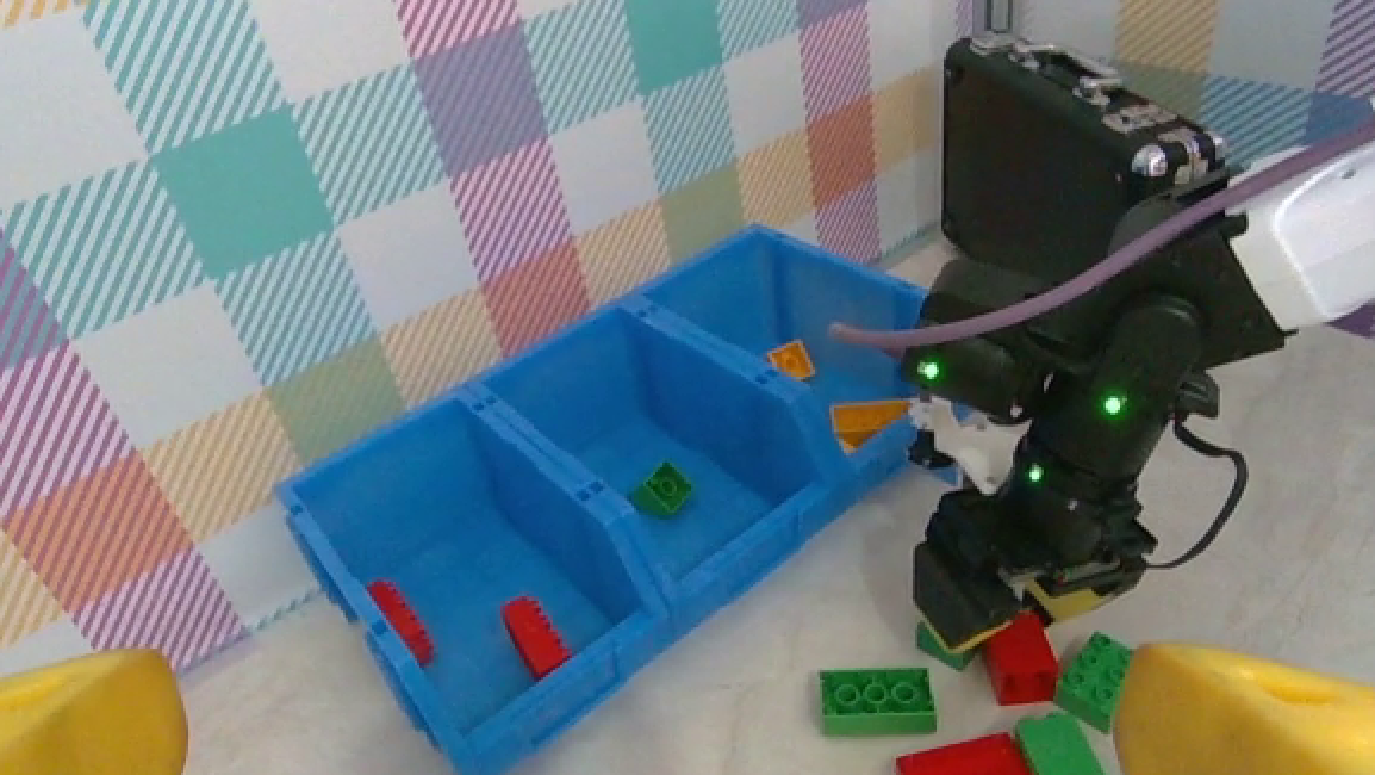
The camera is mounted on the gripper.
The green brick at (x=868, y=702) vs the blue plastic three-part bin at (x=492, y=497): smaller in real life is the green brick.
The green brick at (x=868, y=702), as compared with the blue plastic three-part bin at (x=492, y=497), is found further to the right in the image.
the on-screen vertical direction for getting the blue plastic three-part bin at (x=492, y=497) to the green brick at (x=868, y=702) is down
